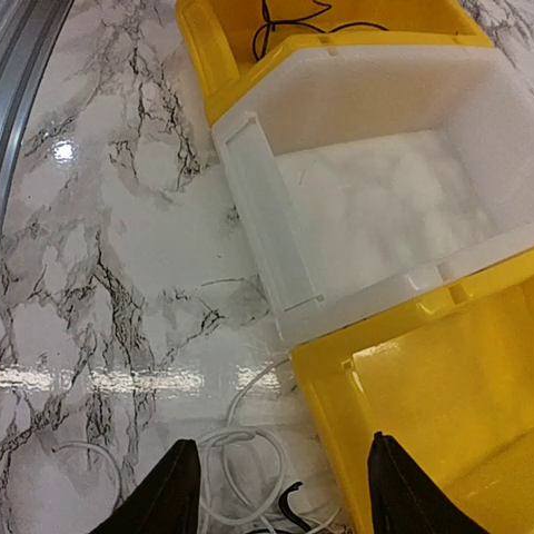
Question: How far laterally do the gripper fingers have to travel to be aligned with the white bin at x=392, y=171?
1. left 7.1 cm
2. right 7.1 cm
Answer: 2

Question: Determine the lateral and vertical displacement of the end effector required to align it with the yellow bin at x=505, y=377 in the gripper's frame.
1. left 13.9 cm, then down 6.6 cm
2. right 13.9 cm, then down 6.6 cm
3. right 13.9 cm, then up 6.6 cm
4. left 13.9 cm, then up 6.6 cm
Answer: 2

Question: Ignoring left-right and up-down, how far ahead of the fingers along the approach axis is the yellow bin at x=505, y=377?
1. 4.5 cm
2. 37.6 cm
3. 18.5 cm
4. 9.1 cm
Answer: 4

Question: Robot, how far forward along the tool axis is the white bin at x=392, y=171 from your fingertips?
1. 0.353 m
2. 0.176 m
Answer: 2

